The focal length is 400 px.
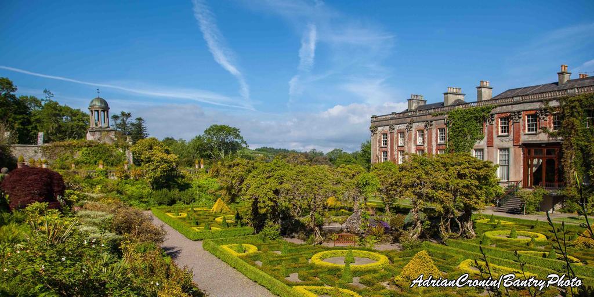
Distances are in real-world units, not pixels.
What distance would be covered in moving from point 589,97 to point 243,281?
2904 cm

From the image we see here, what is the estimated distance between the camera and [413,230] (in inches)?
842

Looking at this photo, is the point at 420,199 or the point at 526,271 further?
the point at 420,199

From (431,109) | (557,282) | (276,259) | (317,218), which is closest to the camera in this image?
(557,282)

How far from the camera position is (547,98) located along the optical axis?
32.4 meters

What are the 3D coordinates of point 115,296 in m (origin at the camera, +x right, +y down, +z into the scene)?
(-4.51, 3.66, 9.81)

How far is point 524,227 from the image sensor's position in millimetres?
24625

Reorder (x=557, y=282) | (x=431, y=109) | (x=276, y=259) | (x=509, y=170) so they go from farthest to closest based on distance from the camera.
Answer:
(x=431, y=109) → (x=509, y=170) → (x=276, y=259) → (x=557, y=282)

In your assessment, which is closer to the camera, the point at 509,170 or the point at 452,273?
the point at 452,273

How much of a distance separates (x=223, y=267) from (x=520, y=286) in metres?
15.4

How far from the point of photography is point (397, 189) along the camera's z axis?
21812 millimetres

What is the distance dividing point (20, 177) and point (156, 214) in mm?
16603

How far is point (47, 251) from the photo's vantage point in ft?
33.1

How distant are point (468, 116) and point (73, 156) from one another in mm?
43051

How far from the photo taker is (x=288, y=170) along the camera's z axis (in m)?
23.5

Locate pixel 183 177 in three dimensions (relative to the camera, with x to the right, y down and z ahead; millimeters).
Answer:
(-12759, 3214, 44250)

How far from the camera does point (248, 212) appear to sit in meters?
24.2

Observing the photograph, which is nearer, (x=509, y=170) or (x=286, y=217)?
(x=286, y=217)

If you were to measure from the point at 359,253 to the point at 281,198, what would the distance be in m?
5.45

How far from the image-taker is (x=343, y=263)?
18.2 meters

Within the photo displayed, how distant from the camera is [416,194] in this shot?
21.3 metres

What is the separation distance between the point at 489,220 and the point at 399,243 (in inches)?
338

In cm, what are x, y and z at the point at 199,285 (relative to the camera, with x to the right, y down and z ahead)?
(-391, 549, 1581)
